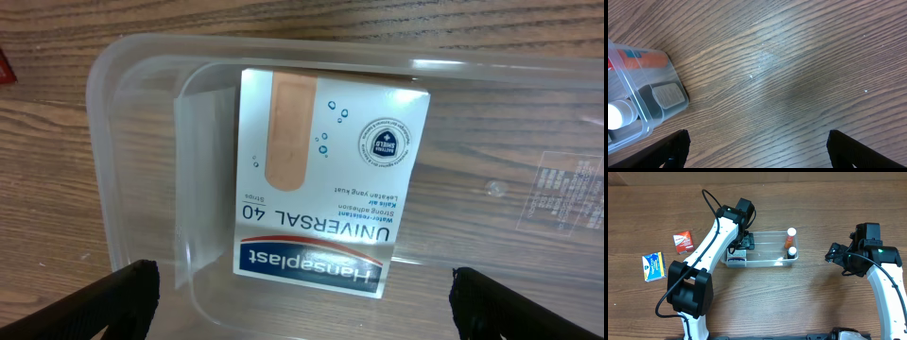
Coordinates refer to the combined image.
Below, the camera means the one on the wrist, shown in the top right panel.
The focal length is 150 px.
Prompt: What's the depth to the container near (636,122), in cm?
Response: I'd say 18.1 cm.

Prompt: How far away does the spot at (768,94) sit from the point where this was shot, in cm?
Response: Maybe 24.4 cm.

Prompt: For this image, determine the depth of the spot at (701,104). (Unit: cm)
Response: About 26.9 cm from the camera.

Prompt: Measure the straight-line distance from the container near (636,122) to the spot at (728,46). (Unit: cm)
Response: Estimated: 15.8 cm.

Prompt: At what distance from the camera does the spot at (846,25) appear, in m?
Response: The spot at (846,25) sits about 0.208 m away.

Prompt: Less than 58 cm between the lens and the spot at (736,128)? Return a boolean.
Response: true

